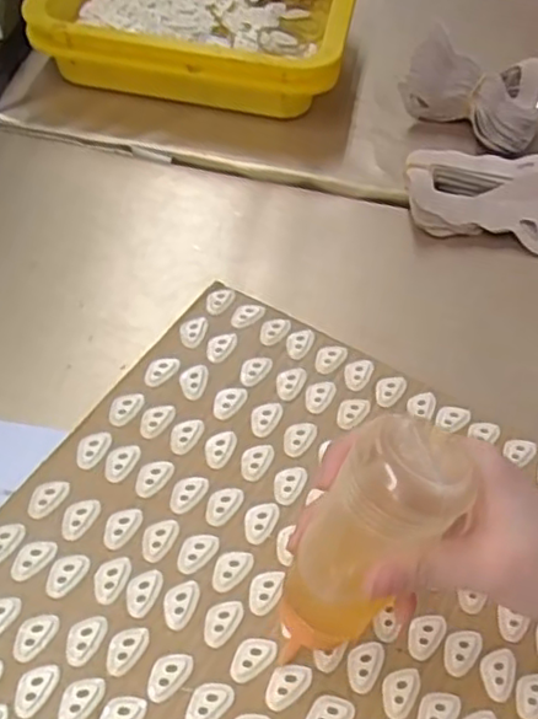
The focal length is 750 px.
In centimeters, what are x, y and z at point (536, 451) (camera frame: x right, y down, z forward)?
(16.0, 5.6, 44.7)

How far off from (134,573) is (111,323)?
0.588ft

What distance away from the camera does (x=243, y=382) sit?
0.464 metres

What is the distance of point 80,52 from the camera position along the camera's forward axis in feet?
1.981

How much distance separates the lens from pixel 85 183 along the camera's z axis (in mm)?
576

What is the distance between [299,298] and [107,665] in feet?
0.874

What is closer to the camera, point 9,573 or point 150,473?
point 9,573

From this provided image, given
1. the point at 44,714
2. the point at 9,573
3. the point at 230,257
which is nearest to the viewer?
the point at 44,714

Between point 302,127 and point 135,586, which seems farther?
point 302,127

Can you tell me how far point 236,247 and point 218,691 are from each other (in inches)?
12.10

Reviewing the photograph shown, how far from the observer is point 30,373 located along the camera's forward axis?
18.45 inches

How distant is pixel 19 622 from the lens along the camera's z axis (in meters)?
0.364

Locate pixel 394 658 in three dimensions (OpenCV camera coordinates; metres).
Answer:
(0.063, 0.149, 0.365)

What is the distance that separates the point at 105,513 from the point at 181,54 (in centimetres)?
36.9

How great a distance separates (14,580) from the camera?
37.7 centimetres

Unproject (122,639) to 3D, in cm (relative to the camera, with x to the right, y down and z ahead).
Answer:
(-7.3, 13.8, 36.2)

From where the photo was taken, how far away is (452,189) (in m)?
0.578

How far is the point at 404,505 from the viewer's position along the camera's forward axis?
0.883 feet

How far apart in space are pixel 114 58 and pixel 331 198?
20.5 centimetres

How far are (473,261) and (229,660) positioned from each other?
0.335 metres

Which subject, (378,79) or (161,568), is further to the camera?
(378,79)

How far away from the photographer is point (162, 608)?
0.374m

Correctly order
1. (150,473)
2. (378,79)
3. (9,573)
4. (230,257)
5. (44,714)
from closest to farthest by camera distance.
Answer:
(44,714), (9,573), (150,473), (230,257), (378,79)
